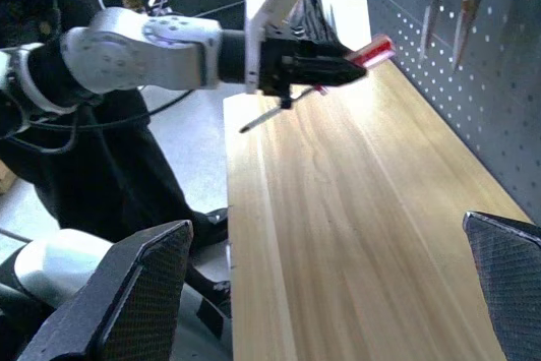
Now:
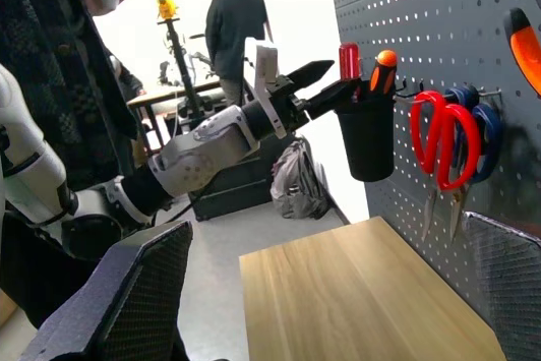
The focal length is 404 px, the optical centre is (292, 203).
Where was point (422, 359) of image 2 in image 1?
[408, 201]
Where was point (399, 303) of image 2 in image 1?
[391, 145]
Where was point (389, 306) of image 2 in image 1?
[380, 148]
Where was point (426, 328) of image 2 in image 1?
[417, 170]
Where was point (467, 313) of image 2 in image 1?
[464, 155]
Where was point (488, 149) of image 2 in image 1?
out of view
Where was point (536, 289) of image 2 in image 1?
on the gripper
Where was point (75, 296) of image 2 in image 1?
on the gripper
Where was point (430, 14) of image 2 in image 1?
out of view
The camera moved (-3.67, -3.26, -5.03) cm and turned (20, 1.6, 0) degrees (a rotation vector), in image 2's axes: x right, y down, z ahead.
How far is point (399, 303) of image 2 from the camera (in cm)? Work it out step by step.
Match in image 1: (391, 145)
Lens distortion: small
Corrected for the turn = (391, 145) rotated by (-20, -1.6, 0) degrees = (380, 288)
Disparity in x = 380 - 399 = -19 px
Pixels from centre = 380 - 292 = 88 px
Depth = (focal length * move right - pixels from centre * move ahead) / disparity = (404 * (-3.67) - 88 * (-5.03)) / (-19) = (-1482.68 - (-442.64)) / (-19) = -1040.04 / (-19) = 54.7 cm
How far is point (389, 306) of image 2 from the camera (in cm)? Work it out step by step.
Match in image 1: (380, 148)
Lens distortion: small
Corrected for the turn = (380, 148) rotated by (-20, -1.6, 0) degrees = (369, 291)
Disparity in x = 369 - 389 = -20 px
Pixels from centre = 369 - 292 = 77 px
Depth = (focal length * move right - pixels from centre * move ahead) / disparity = (404 * (-3.67) - 77 * (-5.03)) / (-20) = (-1482.68 - (-387.31)) / (-20) = -1095.37 / (-20) = 54.8 cm
